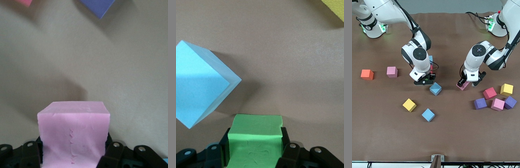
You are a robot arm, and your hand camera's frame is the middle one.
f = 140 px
- Where along the depth axis is the green block seen at (256,140), counting from the camera?
- 13.2 cm.
- pixel (184,107) vs pixel (303,127), which is further away
- Pixel (303,127).
- How much more depth does pixel (237,133) have than pixel (326,157)?
- 3.8 cm.
- ok so pixel (322,74) and pixel (304,153), which one is further away from the camera in this shot
- Pixel (322,74).
- Is pixel (325,144) less than 40 cm out from the lens? (Y/N)
- Y.
